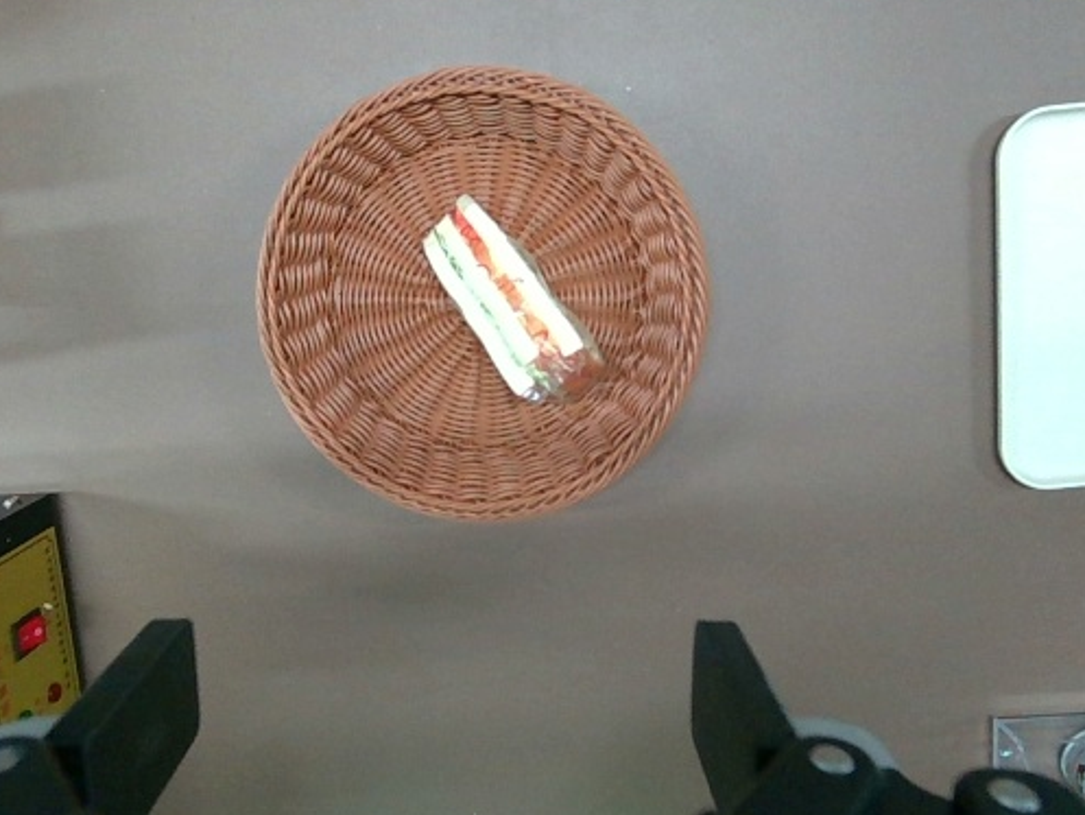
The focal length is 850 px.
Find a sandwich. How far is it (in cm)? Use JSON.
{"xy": [509, 298], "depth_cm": 51.0}
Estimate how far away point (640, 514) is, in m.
0.622
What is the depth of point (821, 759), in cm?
10.3
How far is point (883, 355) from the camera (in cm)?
59.8
